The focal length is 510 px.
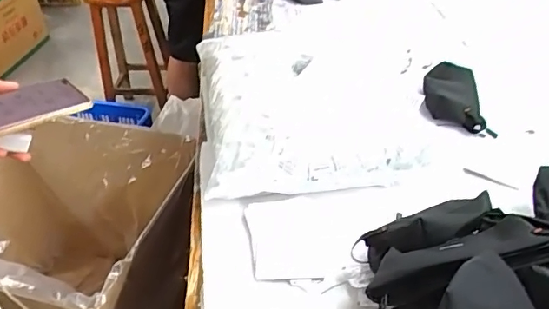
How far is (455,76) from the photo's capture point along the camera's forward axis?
1.055 meters

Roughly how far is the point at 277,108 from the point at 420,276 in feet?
1.269

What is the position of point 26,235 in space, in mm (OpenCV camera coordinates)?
(-717, 235, 1470)

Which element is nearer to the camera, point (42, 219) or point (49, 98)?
point (49, 98)

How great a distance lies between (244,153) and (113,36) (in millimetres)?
1784

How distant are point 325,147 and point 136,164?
2.146 ft

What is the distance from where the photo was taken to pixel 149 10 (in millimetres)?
2178

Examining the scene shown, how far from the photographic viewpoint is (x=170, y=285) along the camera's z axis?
39.50 inches

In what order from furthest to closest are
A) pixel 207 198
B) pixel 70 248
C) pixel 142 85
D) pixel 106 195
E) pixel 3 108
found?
pixel 142 85 → pixel 70 248 → pixel 106 195 → pixel 207 198 → pixel 3 108

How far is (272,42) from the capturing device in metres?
1.038

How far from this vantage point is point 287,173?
770 millimetres

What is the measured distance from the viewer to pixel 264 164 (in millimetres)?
775

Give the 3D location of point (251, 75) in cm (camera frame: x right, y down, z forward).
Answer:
(-4.1, -14.2, 90.5)

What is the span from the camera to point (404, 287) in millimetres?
537

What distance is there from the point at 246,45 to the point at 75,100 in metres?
0.468

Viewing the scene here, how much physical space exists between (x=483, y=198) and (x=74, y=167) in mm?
1024

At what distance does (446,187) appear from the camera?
83.7cm

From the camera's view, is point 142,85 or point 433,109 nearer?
point 433,109

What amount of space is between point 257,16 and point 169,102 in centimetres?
39.6

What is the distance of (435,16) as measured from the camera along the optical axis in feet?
4.532

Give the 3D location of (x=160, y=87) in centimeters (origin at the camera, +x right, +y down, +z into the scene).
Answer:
(-58.9, -34.7, 262.0)

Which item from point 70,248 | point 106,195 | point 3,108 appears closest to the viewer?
point 3,108
